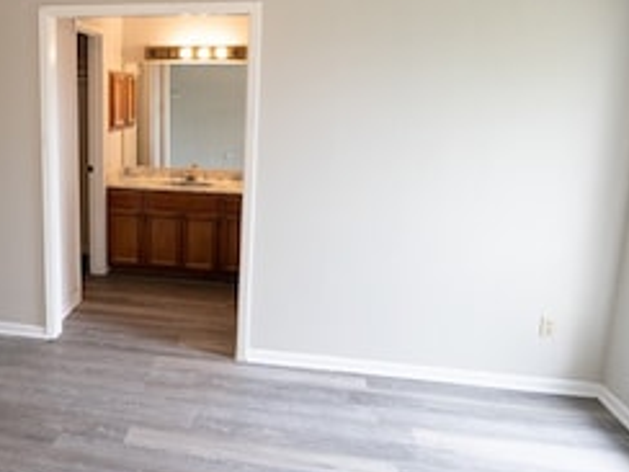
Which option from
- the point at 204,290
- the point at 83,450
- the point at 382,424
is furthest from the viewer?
the point at 204,290

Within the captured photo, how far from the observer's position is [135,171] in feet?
16.4

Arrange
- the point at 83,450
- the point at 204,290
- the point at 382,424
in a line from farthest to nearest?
the point at 204,290
the point at 382,424
the point at 83,450

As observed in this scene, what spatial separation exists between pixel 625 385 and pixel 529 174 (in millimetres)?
1103

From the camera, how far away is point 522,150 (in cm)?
323

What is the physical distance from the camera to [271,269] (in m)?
3.30

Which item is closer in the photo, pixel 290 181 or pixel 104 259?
pixel 290 181

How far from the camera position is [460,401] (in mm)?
3323

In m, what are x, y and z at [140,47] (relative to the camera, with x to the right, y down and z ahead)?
(-1.57, -1.68, 4.70)

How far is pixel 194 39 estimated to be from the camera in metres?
4.70

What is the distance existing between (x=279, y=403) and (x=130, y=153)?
9.65 ft

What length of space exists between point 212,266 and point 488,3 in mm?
2726

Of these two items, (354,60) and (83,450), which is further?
(354,60)

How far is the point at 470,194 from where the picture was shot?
10.7ft

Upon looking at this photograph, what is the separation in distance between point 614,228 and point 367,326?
50.1 inches

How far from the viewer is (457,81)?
123 inches

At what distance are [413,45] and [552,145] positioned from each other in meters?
0.83

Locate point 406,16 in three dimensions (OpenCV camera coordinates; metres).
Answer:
(0.39, -1.11, 3.02)

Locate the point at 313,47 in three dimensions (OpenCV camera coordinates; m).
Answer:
(-0.06, -0.99, 3.02)

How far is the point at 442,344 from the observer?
3.46 meters

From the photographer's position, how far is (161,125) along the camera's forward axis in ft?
16.3

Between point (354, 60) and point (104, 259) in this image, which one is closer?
point (354, 60)

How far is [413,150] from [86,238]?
9.21 ft
